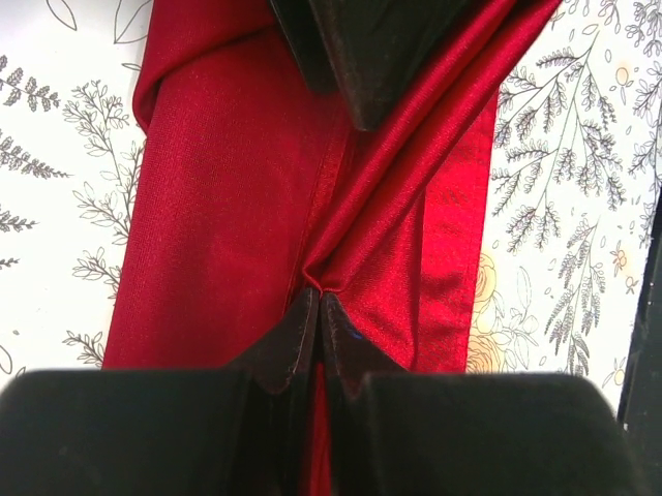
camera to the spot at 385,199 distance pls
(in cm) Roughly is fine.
Its depth is about 14 cm.
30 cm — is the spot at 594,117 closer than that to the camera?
yes
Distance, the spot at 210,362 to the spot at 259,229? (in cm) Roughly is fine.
Close to 5 cm.
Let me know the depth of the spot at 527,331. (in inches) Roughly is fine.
It's roughly 8 in from the lens.
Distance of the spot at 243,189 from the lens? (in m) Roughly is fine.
That's 0.14 m.
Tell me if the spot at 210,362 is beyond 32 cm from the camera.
no
